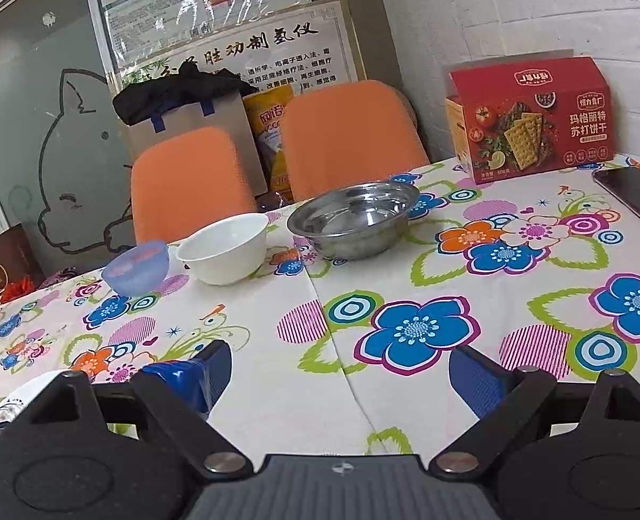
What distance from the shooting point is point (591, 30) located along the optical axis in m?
0.397

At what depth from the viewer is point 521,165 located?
461 mm

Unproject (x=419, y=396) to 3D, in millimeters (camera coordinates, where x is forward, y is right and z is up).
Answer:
(220, 58, -81)

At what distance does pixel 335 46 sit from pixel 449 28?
0.564 meters

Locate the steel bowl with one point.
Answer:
(354, 219)

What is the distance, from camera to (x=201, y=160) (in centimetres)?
96.5

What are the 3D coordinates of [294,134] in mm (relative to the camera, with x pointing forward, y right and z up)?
(986, -69, 322)

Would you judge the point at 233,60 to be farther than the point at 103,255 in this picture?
No

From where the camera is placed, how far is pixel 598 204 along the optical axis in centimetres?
34.7

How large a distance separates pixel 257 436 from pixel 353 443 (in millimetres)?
62

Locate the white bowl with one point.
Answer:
[224,249]

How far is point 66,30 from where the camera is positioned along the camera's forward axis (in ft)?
3.758

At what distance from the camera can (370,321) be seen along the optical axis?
0.985ft

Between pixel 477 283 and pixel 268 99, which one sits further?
pixel 268 99

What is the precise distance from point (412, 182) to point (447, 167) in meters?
0.071

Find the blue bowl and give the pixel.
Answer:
[136,267]

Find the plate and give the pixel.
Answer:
(18, 400)

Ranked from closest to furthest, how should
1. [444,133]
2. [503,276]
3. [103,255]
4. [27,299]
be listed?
1. [503,276]
2. [27,299]
3. [444,133]
4. [103,255]

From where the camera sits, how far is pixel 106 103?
51.61 inches

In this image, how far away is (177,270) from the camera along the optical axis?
1.659ft

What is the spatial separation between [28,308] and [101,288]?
0.191 metres
